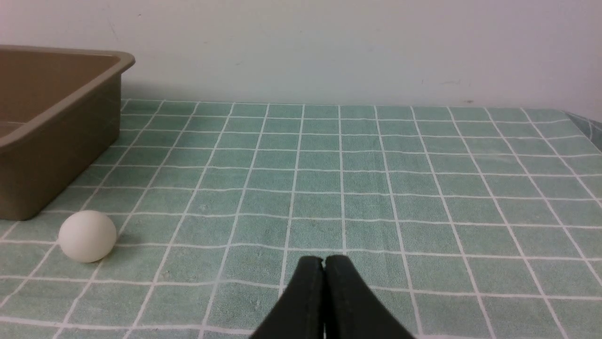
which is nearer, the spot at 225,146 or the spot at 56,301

The spot at 56,301, it seems.

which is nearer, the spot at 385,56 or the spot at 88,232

The spot at 88,232, it seems.

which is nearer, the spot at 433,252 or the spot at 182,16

The spot at 433,252, it seems.

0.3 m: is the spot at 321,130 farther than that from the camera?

Yes

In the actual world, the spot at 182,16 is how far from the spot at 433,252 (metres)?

Roughly 0.412 m.

